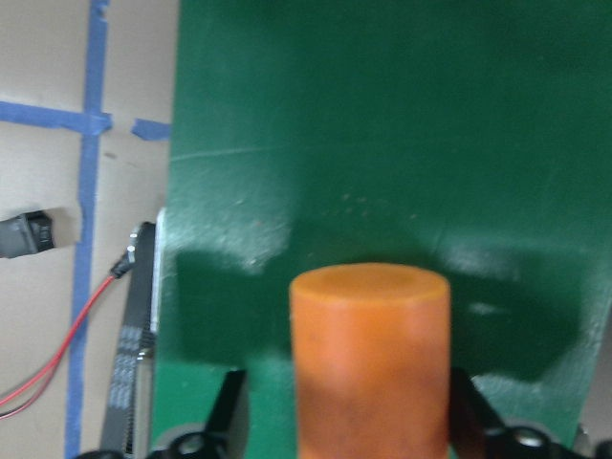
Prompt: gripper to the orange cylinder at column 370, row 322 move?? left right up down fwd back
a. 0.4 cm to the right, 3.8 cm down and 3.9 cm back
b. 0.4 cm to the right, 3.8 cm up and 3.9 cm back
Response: b

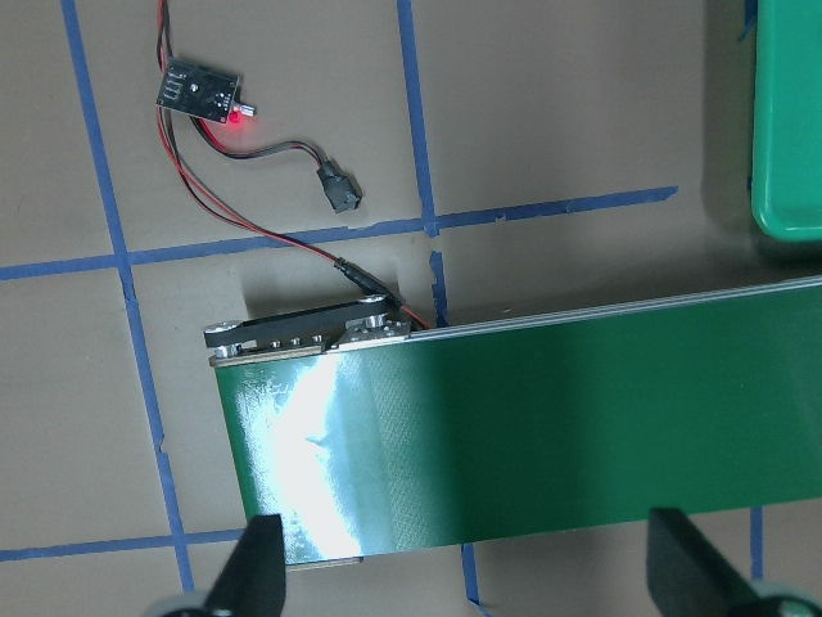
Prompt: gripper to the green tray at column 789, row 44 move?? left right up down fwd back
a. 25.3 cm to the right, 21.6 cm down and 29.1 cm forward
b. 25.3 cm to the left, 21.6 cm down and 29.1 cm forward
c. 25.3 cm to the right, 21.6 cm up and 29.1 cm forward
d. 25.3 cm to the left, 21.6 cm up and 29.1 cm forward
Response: c

